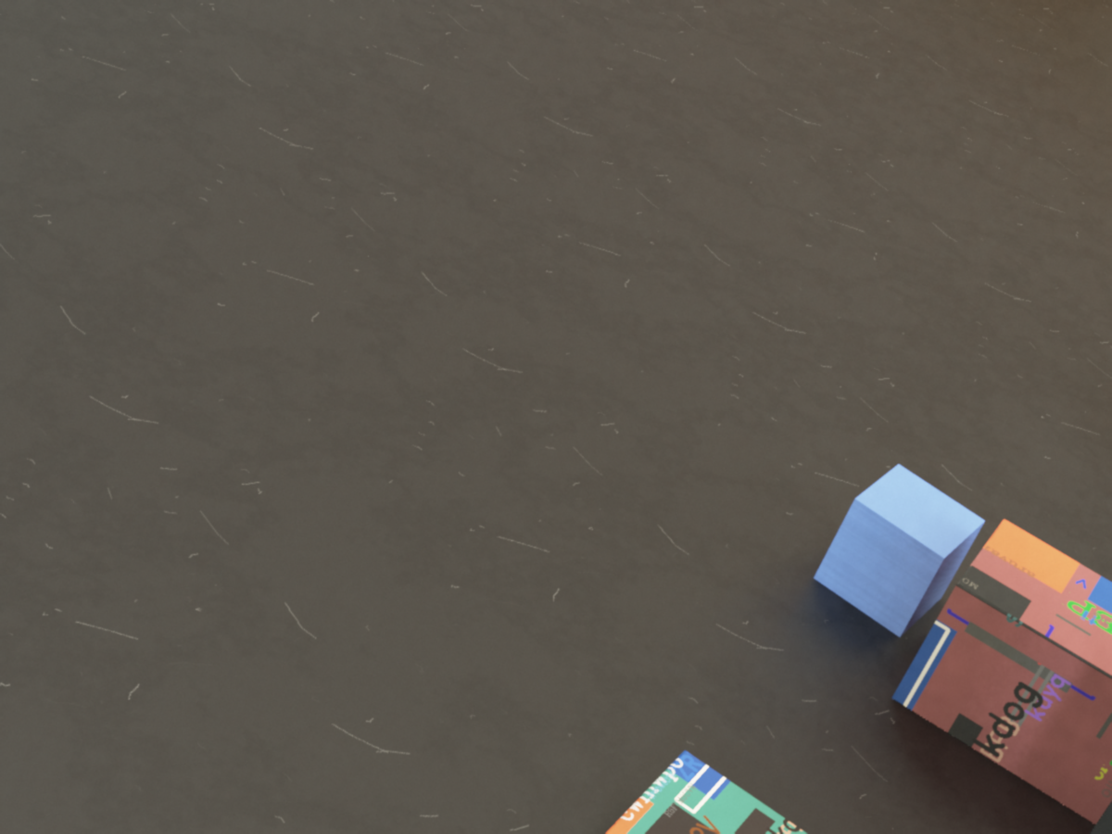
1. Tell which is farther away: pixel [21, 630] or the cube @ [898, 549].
The cube @ [898, 549] is deeper.
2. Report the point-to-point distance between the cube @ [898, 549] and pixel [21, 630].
About 16.4 inches.
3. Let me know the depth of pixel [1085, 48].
About 72.8 inches from the camera.
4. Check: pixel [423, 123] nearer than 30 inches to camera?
No.
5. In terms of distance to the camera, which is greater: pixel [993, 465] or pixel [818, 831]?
My answer is pixel [993, 465].
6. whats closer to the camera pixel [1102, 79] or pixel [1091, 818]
Pixel [1091, 818] sits closer.
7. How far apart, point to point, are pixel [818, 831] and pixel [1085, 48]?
Somewhere around 44.5 inches.
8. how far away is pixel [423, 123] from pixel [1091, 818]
Around 23.5 inches, point to point.
